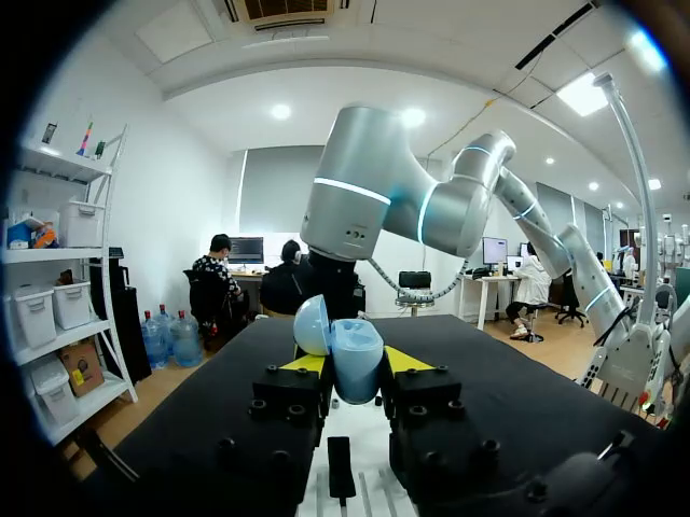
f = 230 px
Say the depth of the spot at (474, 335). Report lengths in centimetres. Roughly 53.7 cm.
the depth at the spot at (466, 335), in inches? Maybe 21.3 in.
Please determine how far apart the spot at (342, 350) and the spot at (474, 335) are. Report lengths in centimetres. Approximately 56.8 cm.
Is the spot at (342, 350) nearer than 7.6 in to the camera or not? Yes
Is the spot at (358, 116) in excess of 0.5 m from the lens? No
